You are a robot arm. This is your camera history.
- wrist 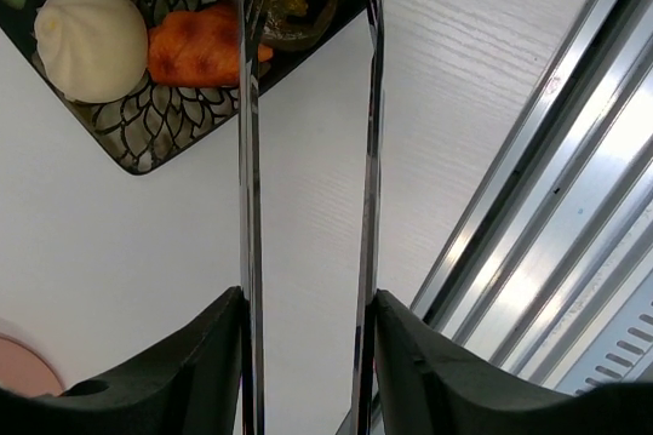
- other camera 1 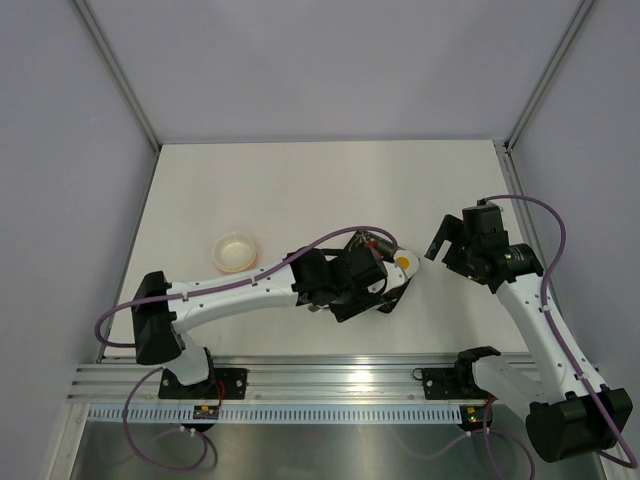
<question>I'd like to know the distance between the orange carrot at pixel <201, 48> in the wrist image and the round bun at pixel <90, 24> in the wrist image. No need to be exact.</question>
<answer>About 0.05 m apart.</answer>
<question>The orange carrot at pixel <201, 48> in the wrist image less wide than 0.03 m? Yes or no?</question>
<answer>No</answer>
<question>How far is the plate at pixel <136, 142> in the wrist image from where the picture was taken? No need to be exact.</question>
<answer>Roughly 0.27 m.</answer>
